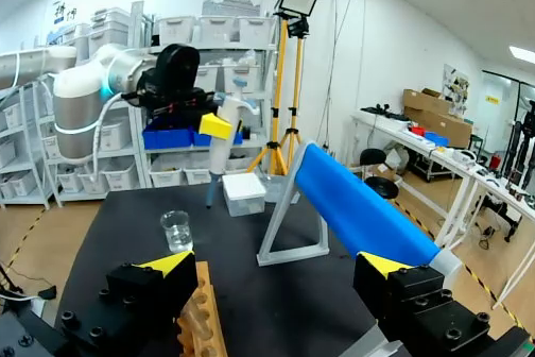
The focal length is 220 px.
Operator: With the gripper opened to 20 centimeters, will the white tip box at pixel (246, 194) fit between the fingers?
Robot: Yes.
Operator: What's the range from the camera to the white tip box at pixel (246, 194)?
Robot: I'd estimate 23.3 inches.
